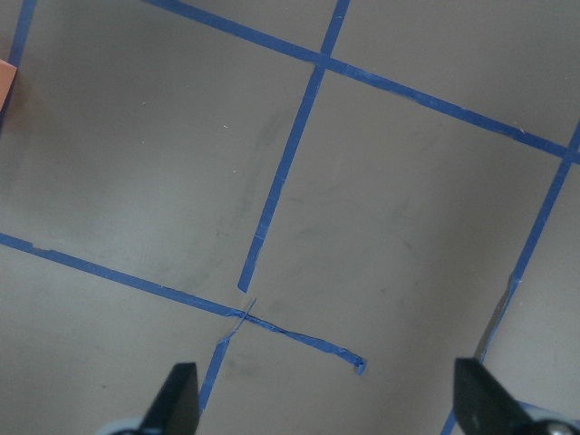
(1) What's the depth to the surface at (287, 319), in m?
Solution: 0.392 m.
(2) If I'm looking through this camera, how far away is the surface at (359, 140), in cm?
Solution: 36.6 cm.
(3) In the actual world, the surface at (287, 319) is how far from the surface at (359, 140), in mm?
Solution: 175 mm.
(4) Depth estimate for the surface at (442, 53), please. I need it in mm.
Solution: 355 mm.
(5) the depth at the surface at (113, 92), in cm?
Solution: 35.5 cm.
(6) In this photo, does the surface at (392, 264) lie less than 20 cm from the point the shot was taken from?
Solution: Nope.
